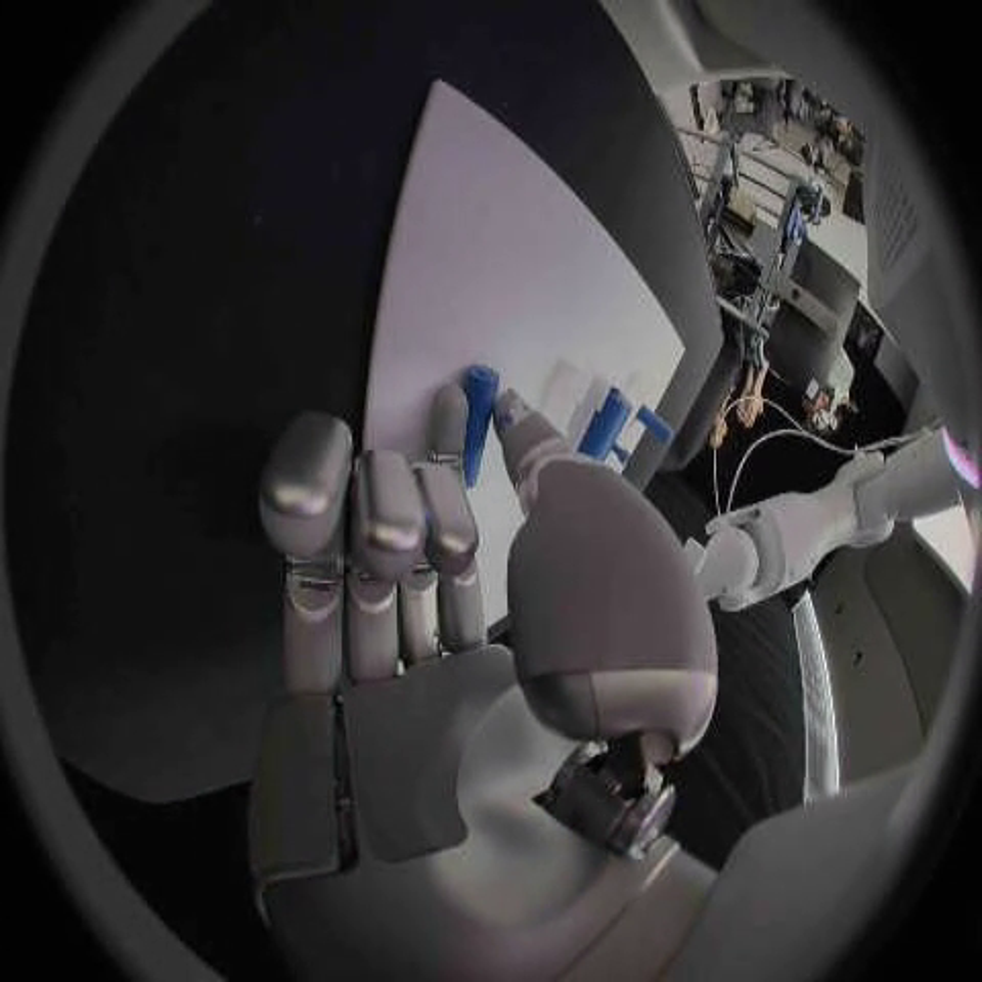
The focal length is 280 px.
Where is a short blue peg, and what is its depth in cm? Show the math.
Position in the image: (475, 424)
Edge pixels: (479, 365), (479, 471)
Apparent span = 471 - 365 = 106 px
Physical span ≈ 4.8 cm
Depth = focal length × physical span / apparent span = 280 × 4.8 / 106 = 12.7 cm
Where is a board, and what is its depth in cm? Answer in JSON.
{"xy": [473, 246], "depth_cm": 8.7}
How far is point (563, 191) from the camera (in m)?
0.089
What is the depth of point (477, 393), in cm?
11.9
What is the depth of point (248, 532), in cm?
9.6
